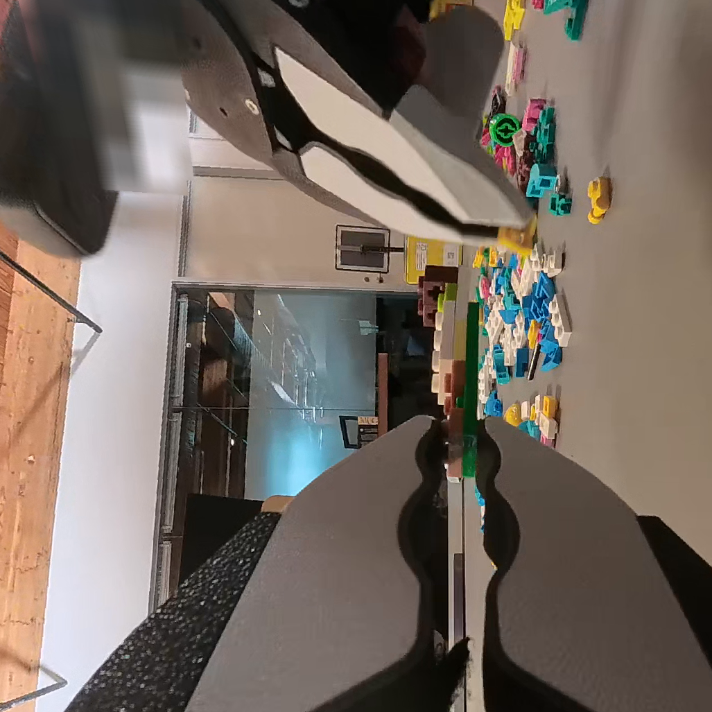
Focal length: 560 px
Prompt: Is it the long brick assembly located at column 450, row 353 or the surface at column 631, row 87 that's farther from the camera?
Response: the surface at column 631, row 87

Prompt: Could you estimate how far the surface at column 702, row 425 is from the camera?
Response: 11.7 centimetres

Prompt: Depth-wise, the surface at column 516, row 263 or the surface at column 313, row 463: which comes first?
Response: the surface at column 516, row 263

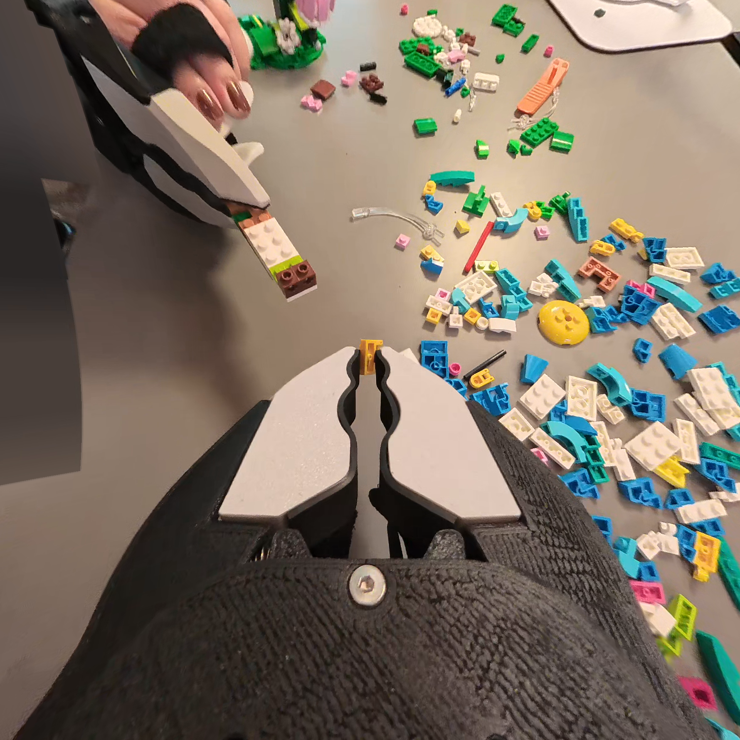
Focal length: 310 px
Prompt: Is it the surface at column 245, row 418 or the white tray located at column 648, row 28 that's farther from the camera?
Response: the white tray located at column 648, row 28

Prompt: Could you estimate how far the grey table located at column 200, row 360 is from the camera?
Response: 18.9 centimetres

Prompt: Depth-wise, the surface at column 486, row 69 or the surface at column 624, row 490: which comes first?
Response: the surface at column 624, row 490

